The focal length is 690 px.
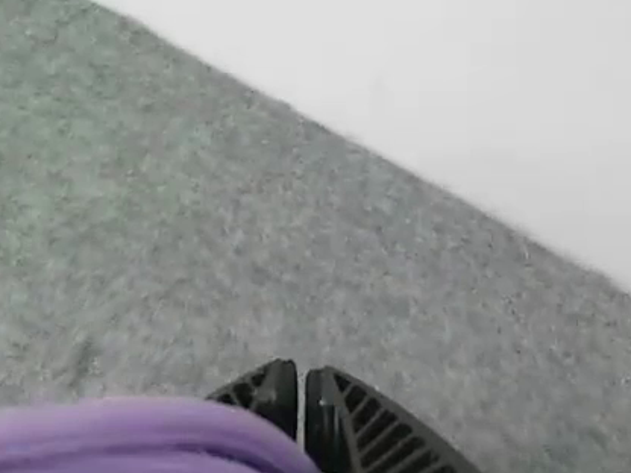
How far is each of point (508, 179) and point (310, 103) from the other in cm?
12.8

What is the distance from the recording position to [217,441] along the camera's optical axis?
0.338 feet

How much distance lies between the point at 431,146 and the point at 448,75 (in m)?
0.047

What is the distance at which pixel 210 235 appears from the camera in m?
0.372

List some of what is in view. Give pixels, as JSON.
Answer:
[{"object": "cord", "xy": [166, 451]}]

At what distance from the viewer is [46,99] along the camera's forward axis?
0.411 meters

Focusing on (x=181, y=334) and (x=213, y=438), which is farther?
(x=181, y=334)

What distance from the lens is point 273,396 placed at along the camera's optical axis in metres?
0.118

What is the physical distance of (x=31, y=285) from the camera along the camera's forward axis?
0.343m

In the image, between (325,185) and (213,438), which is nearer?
(213,438)

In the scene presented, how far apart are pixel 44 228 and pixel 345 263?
0.157 metres

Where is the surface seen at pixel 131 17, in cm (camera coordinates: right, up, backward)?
(-11.6, 13.8, -44.5)

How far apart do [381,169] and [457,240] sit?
0.210 feet

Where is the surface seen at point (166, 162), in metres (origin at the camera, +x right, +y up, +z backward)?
(-0.085, 0.042, -0.395)

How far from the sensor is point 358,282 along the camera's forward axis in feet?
1.201

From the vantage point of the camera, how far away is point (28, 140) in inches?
15.45

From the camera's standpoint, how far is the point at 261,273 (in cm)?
36.2

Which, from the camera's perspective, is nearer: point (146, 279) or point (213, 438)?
point (213, 438)
